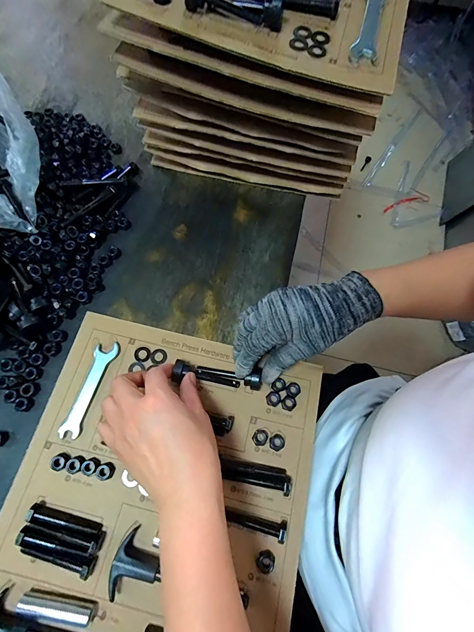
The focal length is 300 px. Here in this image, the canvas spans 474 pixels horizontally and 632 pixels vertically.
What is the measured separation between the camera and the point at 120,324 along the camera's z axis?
0.380m

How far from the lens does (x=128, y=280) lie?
40.7 cm

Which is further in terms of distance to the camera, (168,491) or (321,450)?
(321,450)

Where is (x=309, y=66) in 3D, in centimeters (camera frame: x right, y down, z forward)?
(7.1, -24.5, 29.7)

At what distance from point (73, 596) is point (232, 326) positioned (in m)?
0.310

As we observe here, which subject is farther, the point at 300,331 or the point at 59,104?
the point at 59,104

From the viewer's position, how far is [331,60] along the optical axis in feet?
0.997

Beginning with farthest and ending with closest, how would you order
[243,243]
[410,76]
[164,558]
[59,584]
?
1. [410,76]
2. [243,243]
3. [59,584]
4. [164,558]

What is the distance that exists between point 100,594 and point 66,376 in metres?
0.218

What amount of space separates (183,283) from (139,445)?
21.4 cm

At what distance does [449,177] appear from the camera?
1448mm

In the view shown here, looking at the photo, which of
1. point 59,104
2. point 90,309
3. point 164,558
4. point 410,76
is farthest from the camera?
point 410,76

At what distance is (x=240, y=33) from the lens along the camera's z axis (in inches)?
11.84

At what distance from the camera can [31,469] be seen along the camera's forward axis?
0.322m

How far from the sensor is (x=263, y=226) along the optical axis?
448 millimetres

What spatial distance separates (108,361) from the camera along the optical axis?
364mm

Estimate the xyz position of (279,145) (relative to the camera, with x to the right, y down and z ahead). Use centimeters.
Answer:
(5.4, -21.8, 38.6)

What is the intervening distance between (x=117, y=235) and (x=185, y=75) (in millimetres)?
211

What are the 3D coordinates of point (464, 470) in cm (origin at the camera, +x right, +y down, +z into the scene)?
(14.0, 9.5, 18.7)

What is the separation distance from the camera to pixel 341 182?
0.427 meters

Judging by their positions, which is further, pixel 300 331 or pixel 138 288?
pixel 138 288

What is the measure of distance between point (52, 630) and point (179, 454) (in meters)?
0.211

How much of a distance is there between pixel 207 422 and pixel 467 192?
156.7 cm
